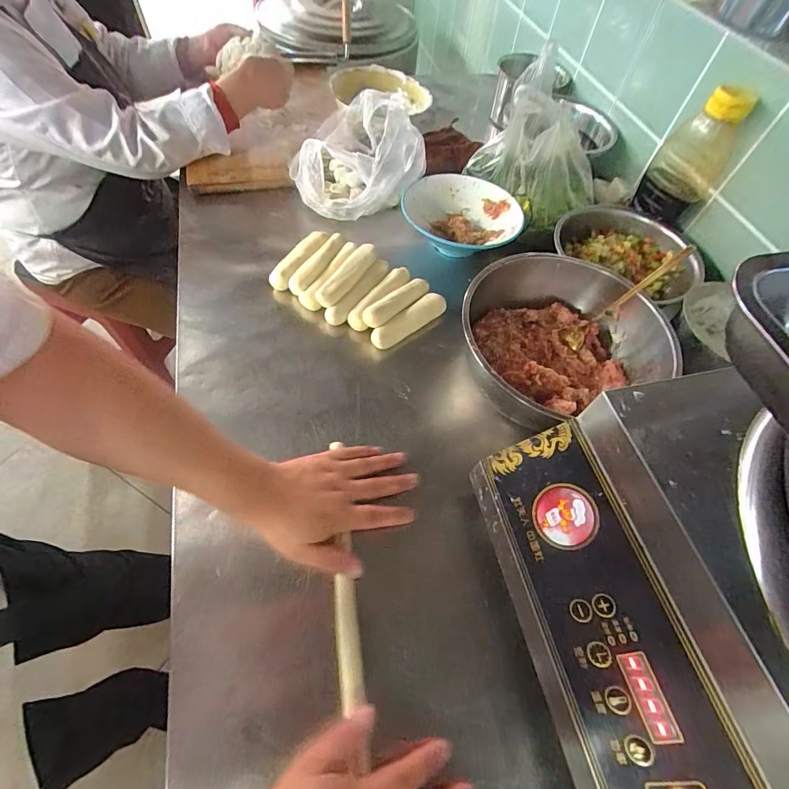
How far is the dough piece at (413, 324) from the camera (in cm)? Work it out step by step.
Opposite edges: (373, 345), (444, 298)
True size ≈ 12.3 cm
Size in the image = √((444 − 373)² + (345 − 298)²) = 85 px
Focal length ≈ 390 px
Depth = focal length × true size / size in the image = 390 × 12.3 / 85 = 56.4 cm
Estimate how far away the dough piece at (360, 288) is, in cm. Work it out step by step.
Opposite edges: (387, 264), (328, 323)
True size ≈ 12.4 cm
Size in the image = √((387 − 328)² + (323 − 264)²) = 83 px
Depth = focal length × true size / size in the image = 390 × 12.4 / 83 = 58.3 cm
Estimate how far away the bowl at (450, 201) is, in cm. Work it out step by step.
Opposite edges: (402, 214), (524, 215)
True size ≈ 20.2 cm
Size in the image = √((524 − 402)² + (215 − 214)²) = 122 px
Depth = focal length × true size / size in the image = 390 × 20.2 / 122 = 64.6 cm
